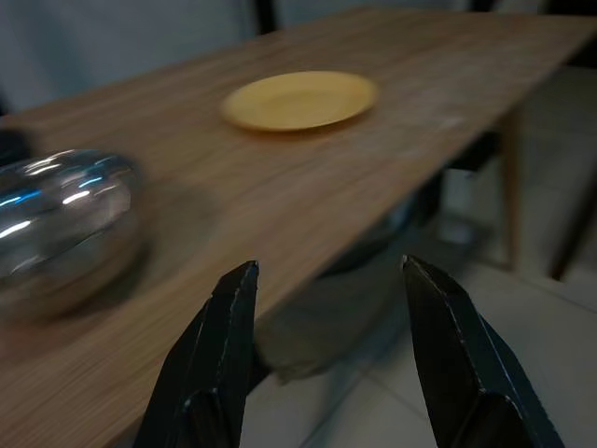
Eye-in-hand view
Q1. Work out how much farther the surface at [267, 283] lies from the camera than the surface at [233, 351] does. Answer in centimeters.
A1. 19.1 centimeters

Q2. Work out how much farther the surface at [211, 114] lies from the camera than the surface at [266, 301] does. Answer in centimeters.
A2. 27.3 centimeters

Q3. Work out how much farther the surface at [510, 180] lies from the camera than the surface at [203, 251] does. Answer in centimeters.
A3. 62.9 centimeters

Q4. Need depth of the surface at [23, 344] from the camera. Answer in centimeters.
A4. 24.4 centimeters

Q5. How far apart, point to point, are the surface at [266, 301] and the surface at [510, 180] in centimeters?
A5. 88.1 centimeters

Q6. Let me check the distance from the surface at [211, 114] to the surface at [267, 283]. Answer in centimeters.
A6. 33.8 centimeters

